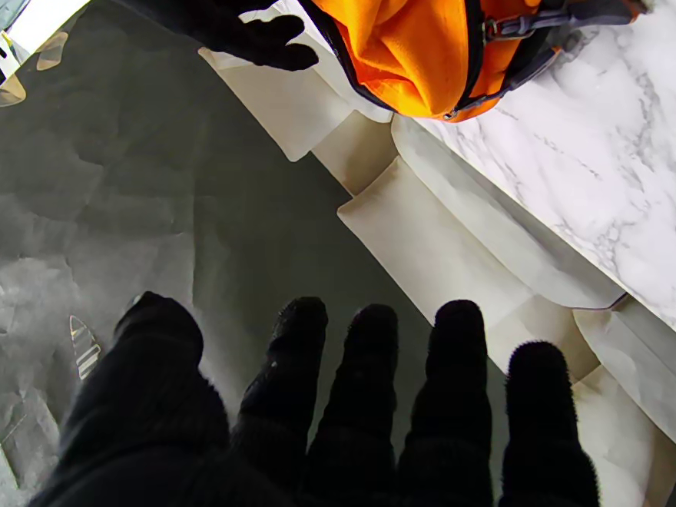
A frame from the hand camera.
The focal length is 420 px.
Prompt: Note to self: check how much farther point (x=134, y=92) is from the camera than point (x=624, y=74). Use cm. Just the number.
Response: 64.7

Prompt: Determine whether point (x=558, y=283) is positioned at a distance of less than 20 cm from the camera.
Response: no

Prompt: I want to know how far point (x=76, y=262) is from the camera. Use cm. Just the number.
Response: 79.0

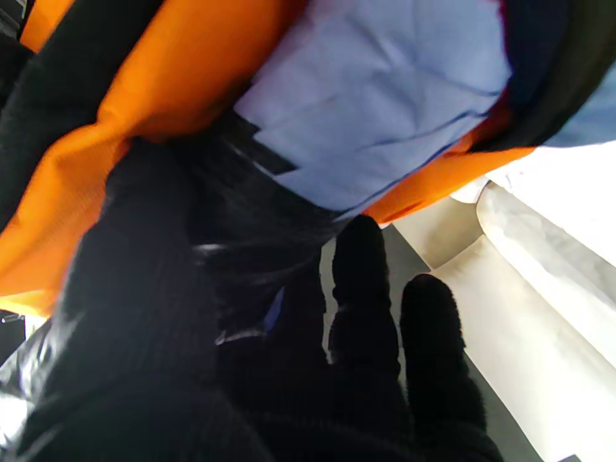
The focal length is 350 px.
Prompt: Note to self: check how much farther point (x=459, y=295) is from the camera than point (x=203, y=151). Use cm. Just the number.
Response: 50.3

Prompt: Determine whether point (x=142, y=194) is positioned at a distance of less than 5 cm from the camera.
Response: no

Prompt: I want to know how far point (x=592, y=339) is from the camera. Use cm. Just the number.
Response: 48.4

